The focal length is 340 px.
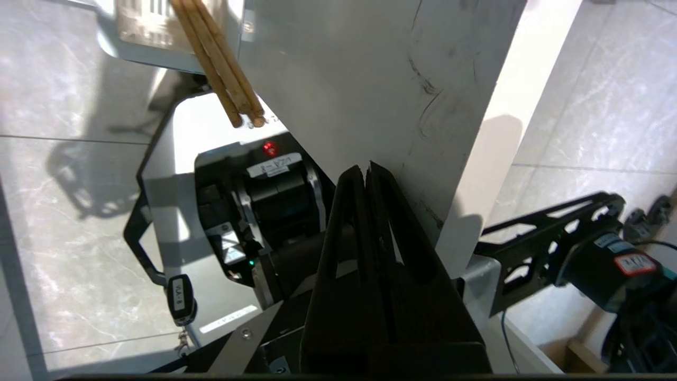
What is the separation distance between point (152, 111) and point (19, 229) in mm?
396

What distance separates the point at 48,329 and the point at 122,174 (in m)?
0.480

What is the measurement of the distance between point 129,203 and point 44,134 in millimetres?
218

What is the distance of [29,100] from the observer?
64.9cm

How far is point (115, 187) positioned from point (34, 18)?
0.350 meters

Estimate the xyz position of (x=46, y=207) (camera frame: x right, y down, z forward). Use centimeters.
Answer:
(-64.4, 2.3, 75.8)

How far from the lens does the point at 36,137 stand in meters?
0.682

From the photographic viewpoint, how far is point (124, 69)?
2.234 feet

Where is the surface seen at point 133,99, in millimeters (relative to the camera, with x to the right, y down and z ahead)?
(-425, -206, 714)

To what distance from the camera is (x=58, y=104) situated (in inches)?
26.33

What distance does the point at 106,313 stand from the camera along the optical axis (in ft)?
3.052

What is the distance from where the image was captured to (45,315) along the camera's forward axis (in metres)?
0.863

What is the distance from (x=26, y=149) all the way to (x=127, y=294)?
1.454 ft

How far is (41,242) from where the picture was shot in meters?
0.787

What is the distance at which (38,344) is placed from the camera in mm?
902

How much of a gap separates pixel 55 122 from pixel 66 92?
6.8 cm

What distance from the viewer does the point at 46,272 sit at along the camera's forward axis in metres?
0.819

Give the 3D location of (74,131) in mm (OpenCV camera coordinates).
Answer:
(-540, -136, 703)
